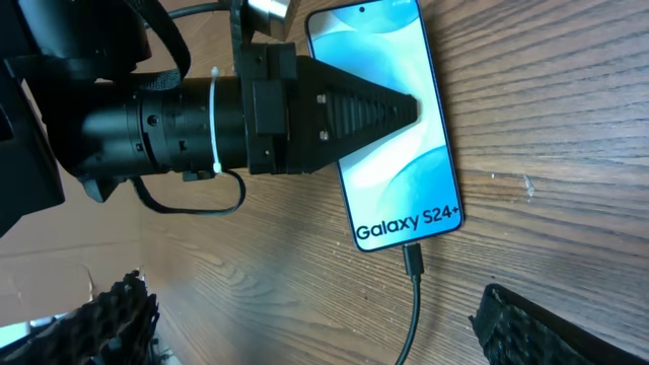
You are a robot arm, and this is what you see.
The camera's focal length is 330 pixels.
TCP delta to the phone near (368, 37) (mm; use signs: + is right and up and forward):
[+29, +68, +154]
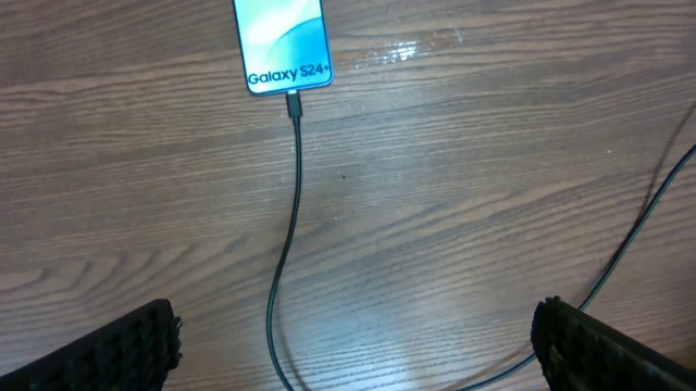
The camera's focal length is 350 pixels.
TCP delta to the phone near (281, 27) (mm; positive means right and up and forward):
[-57, +69, +260]
